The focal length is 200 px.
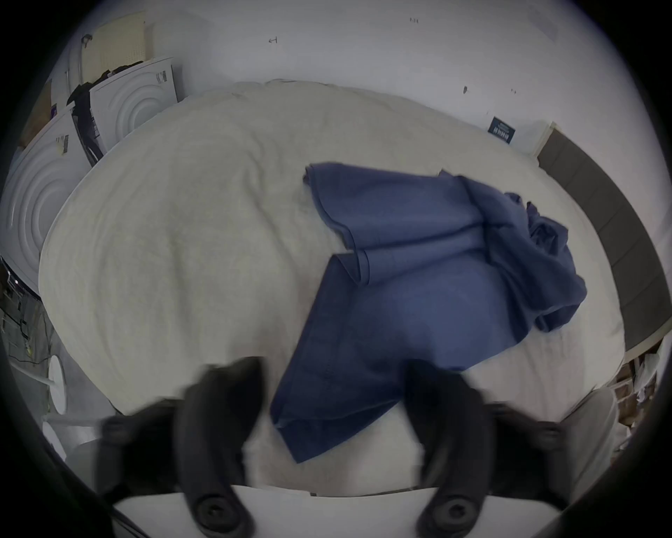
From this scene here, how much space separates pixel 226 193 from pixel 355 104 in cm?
46.4

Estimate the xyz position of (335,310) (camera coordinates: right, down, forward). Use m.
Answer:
(-0.001, 0.029, 0.140)

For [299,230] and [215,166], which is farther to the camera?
[215,166]

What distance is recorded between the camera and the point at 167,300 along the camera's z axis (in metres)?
0.122

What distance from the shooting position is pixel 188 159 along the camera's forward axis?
0.725 ft

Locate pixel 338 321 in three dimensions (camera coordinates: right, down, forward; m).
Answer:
(0.002, 0.036, 0.137)

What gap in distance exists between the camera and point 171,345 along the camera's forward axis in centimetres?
10.5

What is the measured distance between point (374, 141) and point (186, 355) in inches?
14.33

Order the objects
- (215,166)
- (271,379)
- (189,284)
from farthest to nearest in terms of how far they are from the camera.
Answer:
1. (215,166)
2. (189,284)
3. (271,379)

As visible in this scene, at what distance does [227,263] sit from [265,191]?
9.1 centimetres

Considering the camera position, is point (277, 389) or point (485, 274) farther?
point (485, 274)

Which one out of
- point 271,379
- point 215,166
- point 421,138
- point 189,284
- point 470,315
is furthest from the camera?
point 421,138

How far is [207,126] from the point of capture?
28.3 cm

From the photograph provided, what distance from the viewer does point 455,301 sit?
0.161m

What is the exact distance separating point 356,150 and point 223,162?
0.187 metres

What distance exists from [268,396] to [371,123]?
0.462 metres

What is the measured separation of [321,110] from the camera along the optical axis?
0.352m

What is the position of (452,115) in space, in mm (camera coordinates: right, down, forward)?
(608, -816, 721)

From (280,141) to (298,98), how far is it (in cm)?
33.6

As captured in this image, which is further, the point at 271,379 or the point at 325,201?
the point at 325,201

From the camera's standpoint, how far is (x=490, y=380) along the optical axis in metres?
0.122

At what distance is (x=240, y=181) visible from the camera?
0.197 meters

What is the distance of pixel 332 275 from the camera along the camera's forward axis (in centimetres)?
15.0
